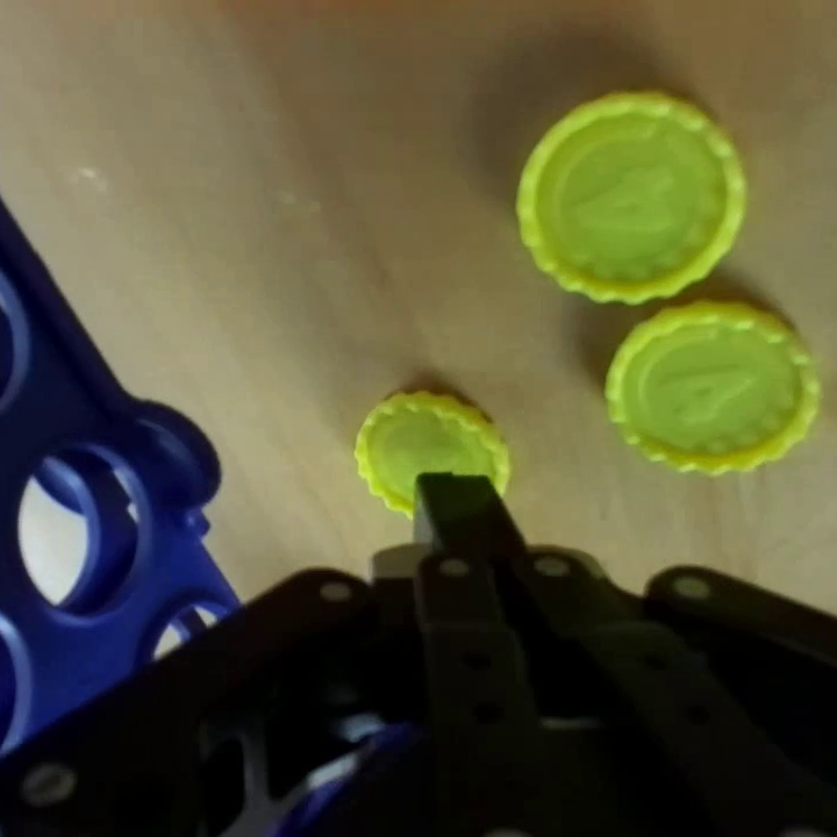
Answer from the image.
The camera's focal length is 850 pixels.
the yellow disc at x=634, y=178 broader than 0.68 inches
True or false?
true

Give the depth of the yellow disc at x=634, y=178 relative to the camera.
Roughly 4.9 inches.

